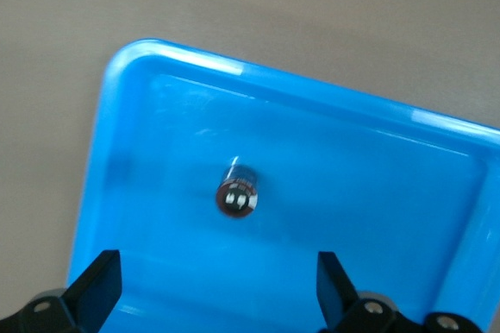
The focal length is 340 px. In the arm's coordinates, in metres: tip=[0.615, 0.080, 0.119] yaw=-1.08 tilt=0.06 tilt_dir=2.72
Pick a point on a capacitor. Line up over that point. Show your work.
Capacitor: pixel (237, 192)
Going straight down, the gripper lands at: (231, 215)
Offset right in the picture ≈ 0.004 m
Offset up in the picture ≈ 0.017 m
Picture right, in the arm's axes = (cos(yaw), sin(yaw)) = (cos(-1.08), sin(-1.08)) = (0.471, -0.882)
Picture up, in the arm's axes = (-sin(yaw), cos(yaw)) = (0.882, 0.471)
Move = offset right × picture right + offset up × picture up = 0.004 × (0.471, -0.882) + 0.017 × (0.882, 0.471) = (0.017, 0.004) m
New position = tip + move = (0.615, 0.080) + (0.017, 0.004) = (0.632, 0.084) m
Distance to move = √(0.017² + 0.004²) = 0.017 m
Lined up before the move (within 0.02 m)? 0.017 < 0.02, so yes
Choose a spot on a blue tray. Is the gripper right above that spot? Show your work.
Blue tray: pixel (375, 192)
Going straight down, the gripper lands at: (231, 215)
Offset right in the picture ≈ 0.119 m
Offset up in the picture ≈ 0.003 m
Picture right, in the arm's axes = (cos(yaw), sin(yaw)) = (cos(-1.08), sin(-1.08)) = (0.471, -0.882)
Picture up, in the arm's axes = (-sin(yaw), cos(yaw)) = (0.882, 0.471)
Move = offset right × picture right + offset up × picture up = 0.119 × (0.471, -0.882) + 0.003 × (0.882, 0.471) = (0.059, -0.104) m
New position = tip + move = (0.615, 0.080) + (0.059, -0.104) = (0.674, -0.024) m
Distance to move = √(0.059² + (-0.104)²) = 0.120 m
Lined up (within 0.02 m)? 0.120 ≥ 0.02, so no
